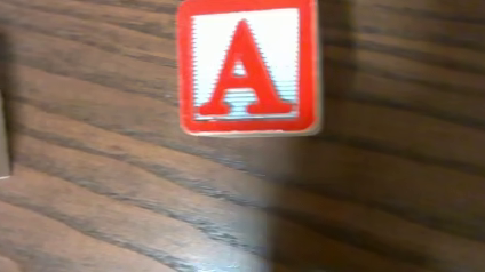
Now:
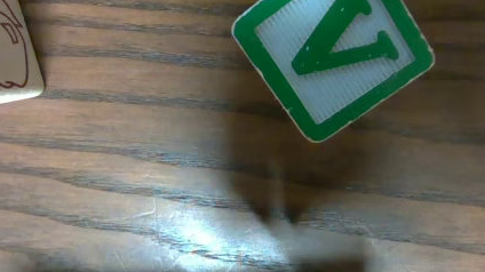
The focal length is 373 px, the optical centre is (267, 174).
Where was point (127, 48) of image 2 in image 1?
[423, 104]
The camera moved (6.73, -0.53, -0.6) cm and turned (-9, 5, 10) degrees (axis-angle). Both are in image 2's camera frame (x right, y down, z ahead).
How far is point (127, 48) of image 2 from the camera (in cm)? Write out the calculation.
In image 1: (423, 104)
Lens distortion: small
With the camera's turn undone = (423, 104) rotated by (9, -5, -10) degrees = (373, 20)
Parallax in x = 373 − 127 = 246 px
Pixels from centre = 373 − 267 = 106 px
Depth = (focal length × move right − pixels from centre × move ahead) / parallax = (373 × 6.73 − 106 × (-0.6)) / 246 = (2510.29 − (-63.6)) / 246 = 2573.89 / 246 = 10.5 cm
